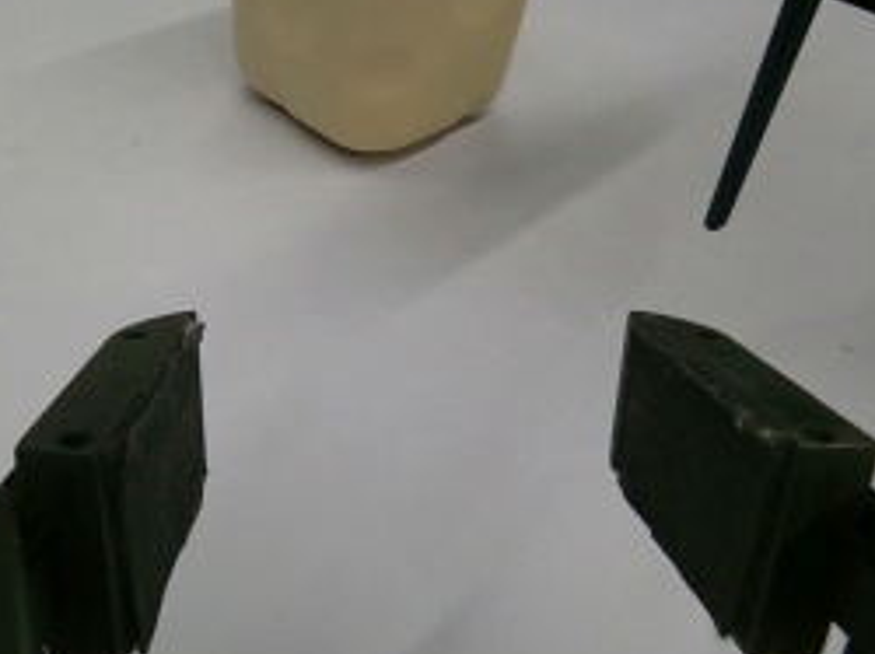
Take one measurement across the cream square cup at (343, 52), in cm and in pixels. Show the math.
Real size ≈ 9.9 cm
Edge pixels: (236, 52), (512, 52)
Size in pixels = 512 − 236 = 276 px
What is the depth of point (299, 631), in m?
0.157
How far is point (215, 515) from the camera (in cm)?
17.3
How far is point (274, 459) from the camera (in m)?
0.184
